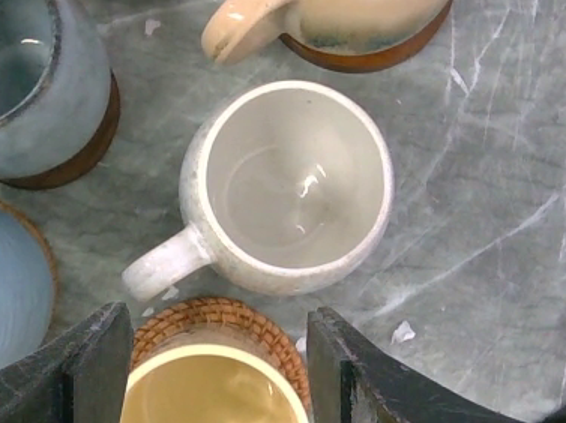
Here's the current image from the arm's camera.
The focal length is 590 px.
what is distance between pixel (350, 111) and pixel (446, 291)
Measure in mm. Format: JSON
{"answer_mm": 141}
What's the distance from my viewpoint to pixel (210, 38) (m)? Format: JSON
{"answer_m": 0.257}
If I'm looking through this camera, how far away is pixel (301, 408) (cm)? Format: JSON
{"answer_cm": 22.0}
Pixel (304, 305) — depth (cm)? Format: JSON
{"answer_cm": 32.4}
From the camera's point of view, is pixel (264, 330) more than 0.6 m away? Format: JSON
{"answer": false}
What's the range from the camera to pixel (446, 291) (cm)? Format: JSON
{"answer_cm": 33.3}
